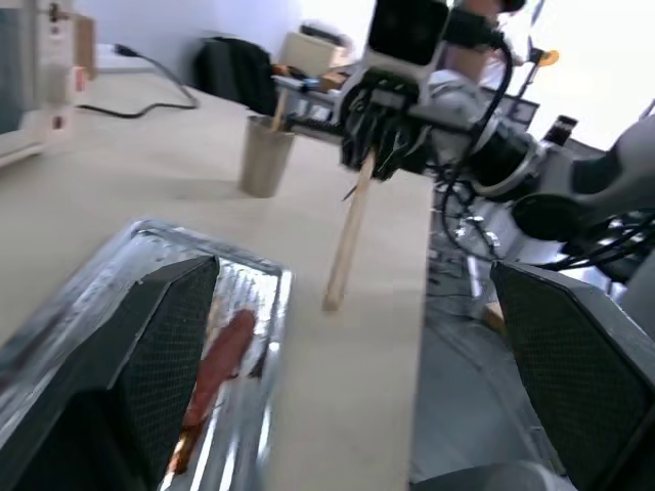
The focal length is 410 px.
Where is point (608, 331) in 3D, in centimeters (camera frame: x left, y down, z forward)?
(-4.7, 1.4, 6.4)

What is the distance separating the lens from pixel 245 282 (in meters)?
0.32

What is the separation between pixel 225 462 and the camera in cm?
19.5

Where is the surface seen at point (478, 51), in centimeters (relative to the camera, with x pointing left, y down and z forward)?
(-9.3, -11.8, 23.8)

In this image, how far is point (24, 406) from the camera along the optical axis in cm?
18.9

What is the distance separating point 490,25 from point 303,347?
9.24 inches

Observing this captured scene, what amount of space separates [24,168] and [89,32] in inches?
14.93

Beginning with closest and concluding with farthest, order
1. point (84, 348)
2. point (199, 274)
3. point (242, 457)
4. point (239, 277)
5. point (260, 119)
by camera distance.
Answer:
point (84, 348)
point (199, 274)
point (242, 457)
point (239, 277)
point (260, 119)

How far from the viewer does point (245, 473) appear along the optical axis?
19.2 cm

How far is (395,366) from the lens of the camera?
0.990 ft

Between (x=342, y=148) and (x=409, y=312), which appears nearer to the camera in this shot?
(x=342, y=148)

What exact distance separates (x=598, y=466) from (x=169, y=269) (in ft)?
0.28

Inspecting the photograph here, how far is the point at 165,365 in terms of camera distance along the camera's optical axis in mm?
69

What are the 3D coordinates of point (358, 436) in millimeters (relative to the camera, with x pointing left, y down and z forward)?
(-21, 114, 238)

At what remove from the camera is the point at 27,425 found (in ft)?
0.17

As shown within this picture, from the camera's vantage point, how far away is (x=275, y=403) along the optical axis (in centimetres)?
23.6

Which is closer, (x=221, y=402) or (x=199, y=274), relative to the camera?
(x=199, y=274)

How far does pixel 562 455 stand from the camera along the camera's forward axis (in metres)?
0.07

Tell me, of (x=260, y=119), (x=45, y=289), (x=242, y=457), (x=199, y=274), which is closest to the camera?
(x=199, y=274)

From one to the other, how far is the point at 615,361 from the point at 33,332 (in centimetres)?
26.7

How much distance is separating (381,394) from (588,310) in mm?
224

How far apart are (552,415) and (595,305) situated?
0.074 feet

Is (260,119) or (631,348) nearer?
(631,348)
